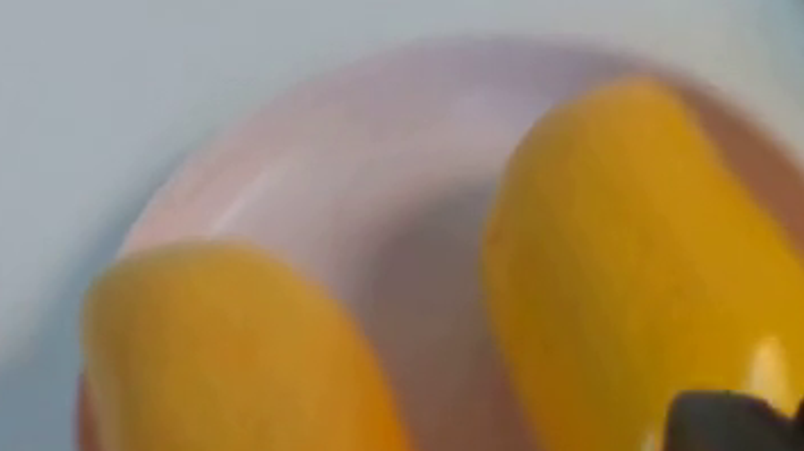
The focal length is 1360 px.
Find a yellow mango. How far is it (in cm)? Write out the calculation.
Position in the image: (655, 282)
Edge pixels: (526, 413), (772, 216)
Size in pixels = √((772 - 526)² + (413 - 216)²) = 315 px
True size ≈ 6.5 cm
Depth = focal length · true size / size in pixels = 1360 · 6.5 / 315 = 28.1 cm
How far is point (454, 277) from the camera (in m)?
0.343
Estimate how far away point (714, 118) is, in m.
0.344
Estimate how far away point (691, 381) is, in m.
0.257
